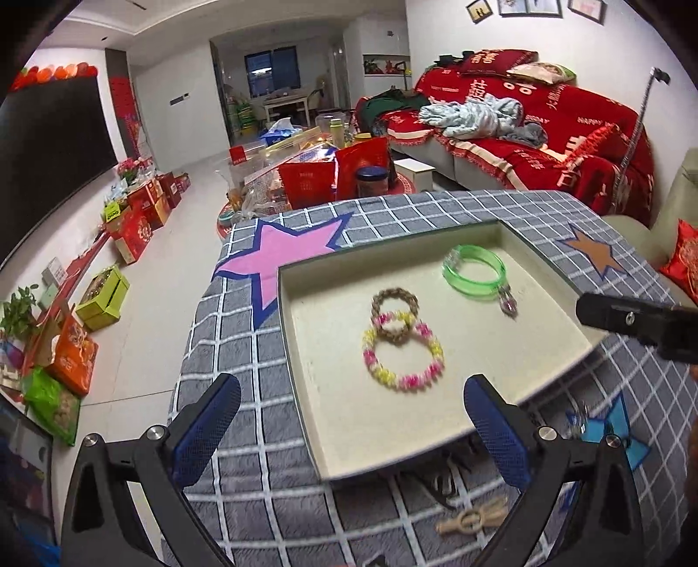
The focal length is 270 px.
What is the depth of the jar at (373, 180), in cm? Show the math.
True size ≈ 9.0 cm
Opposite edges: (356, 183), (388, 179)
Size in the image = √((388 − 356)² + (183 − 179)²) = 32 px
Depth = focal length × true size ÷ size in the image = 270 × 9.0 ÷ 32 = 75.9 cm
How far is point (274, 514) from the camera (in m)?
0.135
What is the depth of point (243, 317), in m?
0.272
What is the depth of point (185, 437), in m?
0.061
